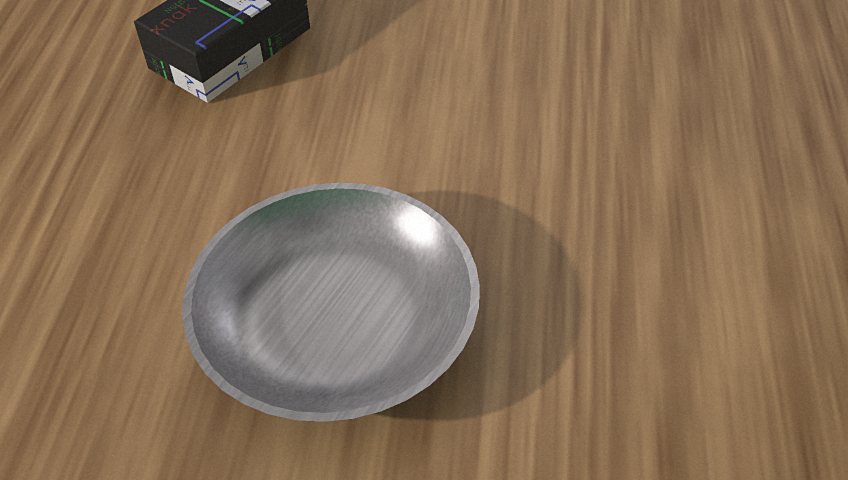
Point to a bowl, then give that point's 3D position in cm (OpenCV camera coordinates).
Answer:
[331, 302], at (-3.3, 2.2, 32.5)

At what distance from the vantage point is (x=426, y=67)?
0.414 metres

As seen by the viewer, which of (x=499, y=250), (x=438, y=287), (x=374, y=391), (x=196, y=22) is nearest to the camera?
(x=374, y=391)

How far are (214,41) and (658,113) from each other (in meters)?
0.190

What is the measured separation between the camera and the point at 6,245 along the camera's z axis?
0.350m

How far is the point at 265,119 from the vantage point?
394 mm

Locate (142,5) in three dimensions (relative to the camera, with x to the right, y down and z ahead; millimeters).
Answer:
(-137, -114, 448)

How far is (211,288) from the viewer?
0.319 meters

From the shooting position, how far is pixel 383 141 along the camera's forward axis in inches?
15.11

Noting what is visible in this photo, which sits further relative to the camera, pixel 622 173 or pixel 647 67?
pixel 647 67

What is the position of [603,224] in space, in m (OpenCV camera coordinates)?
(0.069, -0.006, 0.352)

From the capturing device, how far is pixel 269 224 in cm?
33.8

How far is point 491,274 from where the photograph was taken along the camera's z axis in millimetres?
337

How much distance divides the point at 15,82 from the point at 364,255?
193mm

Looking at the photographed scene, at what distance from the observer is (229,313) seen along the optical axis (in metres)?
0.319

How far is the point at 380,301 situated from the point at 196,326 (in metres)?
0.064

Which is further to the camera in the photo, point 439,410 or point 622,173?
point 622,173

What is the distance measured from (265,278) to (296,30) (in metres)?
0.145
